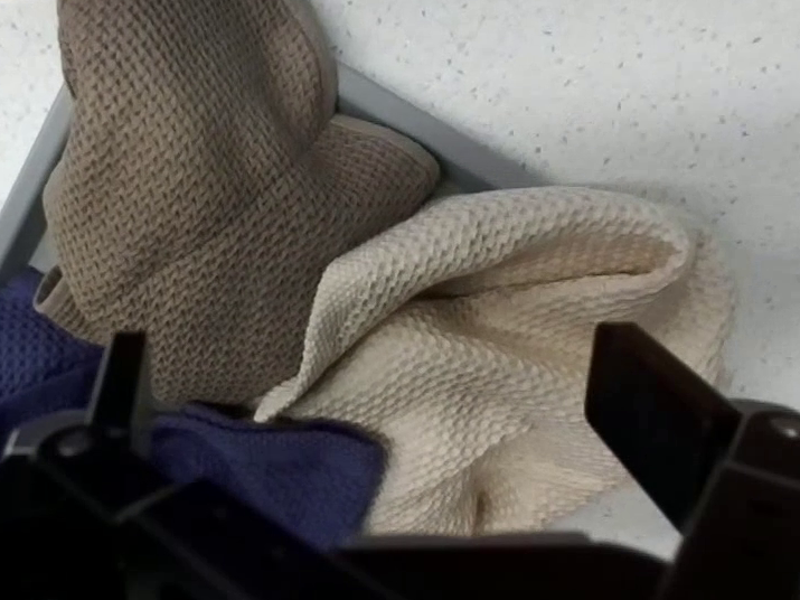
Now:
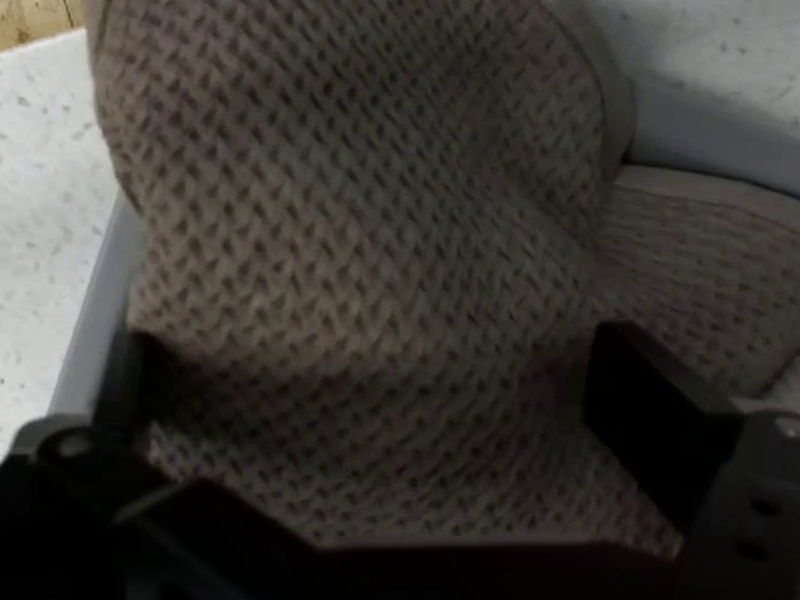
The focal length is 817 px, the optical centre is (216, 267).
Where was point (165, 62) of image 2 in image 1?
[97, 13]
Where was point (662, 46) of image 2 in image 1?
[367, 53]
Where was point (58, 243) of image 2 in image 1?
[22, 114]
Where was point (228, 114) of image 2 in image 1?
[121, 41]
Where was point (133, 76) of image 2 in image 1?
[81, 18]
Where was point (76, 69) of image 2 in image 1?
[48, 13]
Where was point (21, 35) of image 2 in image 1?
out of view
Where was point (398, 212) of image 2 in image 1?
[195, 100]
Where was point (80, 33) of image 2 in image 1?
out of view
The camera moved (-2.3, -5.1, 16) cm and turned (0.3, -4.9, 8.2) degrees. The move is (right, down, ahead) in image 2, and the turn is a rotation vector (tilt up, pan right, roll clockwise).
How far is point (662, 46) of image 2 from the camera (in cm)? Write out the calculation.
Same point in image 1: (367, 53)
Lens distortion: small
Corrected for the turn = (367, 53) rotated by (-0.3, 4.9, -8.2) degrees = (407, 29)
Shift in x = 407 - 662 = -255 px
Pixels from centre = 407 - 216 = 191 px
Depth = (focal length × move right - pixels from centre × move ahead) / shift = (817 × (-2.3) - 191 × 16) / (-255) = (-1879.1 - 3056) / (-255) = -4935.1 / (-255) = 19.4 cm
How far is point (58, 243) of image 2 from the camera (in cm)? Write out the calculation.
Same point in image 1: (22, 114)
Lens distortion: small
Corrected for the turn = (22, 114) rotated by (-0.3, 4.9, -8.2) degrees = (75, 145)
Shift in y = 145 - 243 = -98 px
Pixels from centre = 145 - 267 = -122 px
Depth = (focal length × move down - pixels from centre × move ahead) / shift = (817 × (-5.1) - (-122) × 16) / (-98) = (-4166.7 - (-1952)) / (-98) = -2214.7 / (-98) = 22.6 cm
